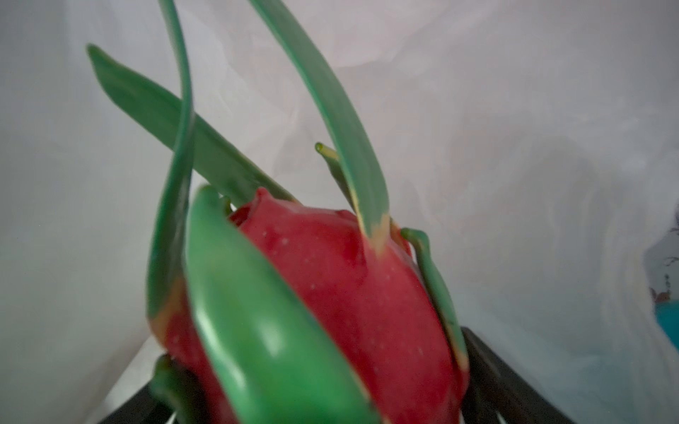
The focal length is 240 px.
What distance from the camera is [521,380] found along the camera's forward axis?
2.68 inches

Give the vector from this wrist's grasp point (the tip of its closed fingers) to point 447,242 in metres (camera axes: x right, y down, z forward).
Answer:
(0.101, -0.022, 0.123)

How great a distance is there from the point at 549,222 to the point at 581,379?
4.14 inches

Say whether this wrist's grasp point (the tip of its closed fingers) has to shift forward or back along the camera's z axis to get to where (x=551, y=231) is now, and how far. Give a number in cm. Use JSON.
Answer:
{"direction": "forward", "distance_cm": 9.4}

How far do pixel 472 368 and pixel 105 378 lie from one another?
574 millimetres

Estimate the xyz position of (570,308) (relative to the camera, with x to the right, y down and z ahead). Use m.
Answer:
(0.174, 0.069, 0.176)

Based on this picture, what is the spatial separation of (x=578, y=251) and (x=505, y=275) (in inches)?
2.03

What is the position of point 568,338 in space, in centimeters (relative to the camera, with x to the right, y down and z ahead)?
(17.0, 8.8, 17.4)

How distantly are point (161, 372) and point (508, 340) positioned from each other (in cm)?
22.8

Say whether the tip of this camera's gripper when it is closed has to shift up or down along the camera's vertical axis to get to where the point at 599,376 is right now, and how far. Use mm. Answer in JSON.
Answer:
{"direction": "down", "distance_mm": 57}

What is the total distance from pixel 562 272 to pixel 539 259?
0.051ft

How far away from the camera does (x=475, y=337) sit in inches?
3.43

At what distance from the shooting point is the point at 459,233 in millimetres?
215

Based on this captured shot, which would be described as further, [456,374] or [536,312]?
[536,312]

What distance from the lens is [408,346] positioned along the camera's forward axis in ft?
0.231

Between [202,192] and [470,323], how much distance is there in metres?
0.220

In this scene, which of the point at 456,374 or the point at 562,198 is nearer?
the point at 456,374

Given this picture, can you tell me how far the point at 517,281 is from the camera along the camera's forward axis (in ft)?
0.632

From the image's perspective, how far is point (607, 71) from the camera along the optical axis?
19.3 cm

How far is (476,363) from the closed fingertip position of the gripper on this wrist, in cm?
4.9

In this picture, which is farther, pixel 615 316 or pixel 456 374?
pixel 615 316

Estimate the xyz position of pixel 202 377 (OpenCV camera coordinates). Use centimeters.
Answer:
(-4.1, 4.8, 7.3)

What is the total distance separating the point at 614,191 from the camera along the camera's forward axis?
0.178 m

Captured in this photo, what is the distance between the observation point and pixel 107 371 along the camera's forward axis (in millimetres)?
396

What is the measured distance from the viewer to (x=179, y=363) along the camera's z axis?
0.237 feet
